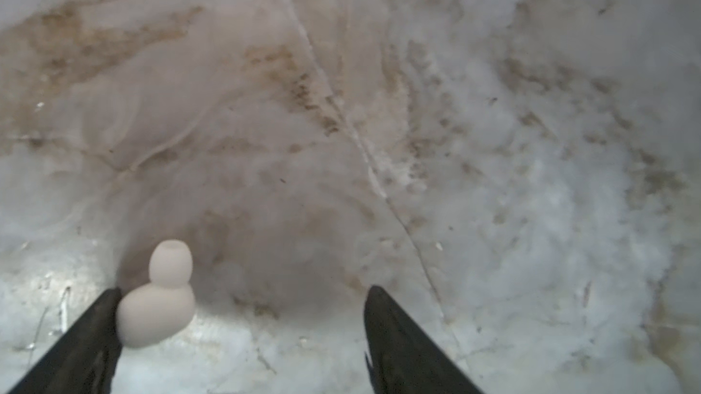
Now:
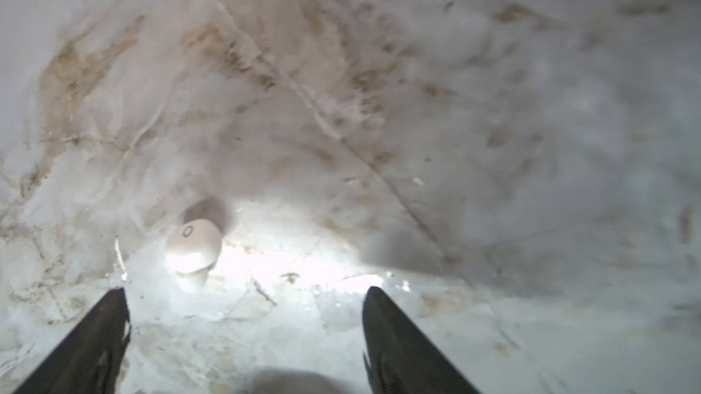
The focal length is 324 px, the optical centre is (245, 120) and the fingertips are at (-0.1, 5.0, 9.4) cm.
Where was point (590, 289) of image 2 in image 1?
[530, 342]
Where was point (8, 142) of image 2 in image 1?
out of view
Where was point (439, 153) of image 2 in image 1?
[460, 223]
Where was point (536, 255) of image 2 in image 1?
[505, 316]
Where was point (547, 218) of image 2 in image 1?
[517, 285]
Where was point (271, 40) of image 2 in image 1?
[346, 84]
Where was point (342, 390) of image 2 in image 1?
out of view
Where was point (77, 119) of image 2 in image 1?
[50, 112]
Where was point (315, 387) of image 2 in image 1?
out of view
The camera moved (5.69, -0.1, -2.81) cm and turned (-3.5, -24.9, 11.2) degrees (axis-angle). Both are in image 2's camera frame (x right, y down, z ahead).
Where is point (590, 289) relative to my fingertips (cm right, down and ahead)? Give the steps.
Same point in image 1: (530, 342)
Lens distortion: small
With the camera's turn undone = (530, 342) rotated by (3.5, 24.9, -11.2) degrees = (1038, 368)
Disparity in x = 1038 - 590 = 448 px
Pixels from centre = 1038 - 245 = 793 px
Depth = (focal length · move right - pixels from centre · move ahead) / disparity = (324 · 5.69 - 793 · (-2.81)) / 448 = (1843.56 - (-2228.33)) / 448 = 4071.89 / 448 = 9.1 cm
Right of the camera ≈ 9.7 cm
Down from the camera ≈ 4.4 cm
From the fingertips = (right, down, depth) - fingertips = (9.7, 4.4, 9.1) - (-0.1, 5.0, 9.4) = (9.8, -0.6, -0.3) cm
Between the fingers? no
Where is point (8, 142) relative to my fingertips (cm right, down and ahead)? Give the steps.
Same point in image 1: out of view, so can't triangulate
Estimated depth ≈ 14.5 cm
Right of the camera = (x - centre x) · depth / focal length = (8 - 245) · 14.5 / 324 = -10.6 cm
Down from the camera = (y - centre y) · depth / focal length = (142 - 120) · 14.5 / 324 = 1.0 cm
From the fingertips = (right, down, depth) - fingertips = (-10.6, 1.0, 14.5) - (-0.1, 5.0, 9.4) = (-10.5, -4.0, 5.1) cm
Between the fingers? no
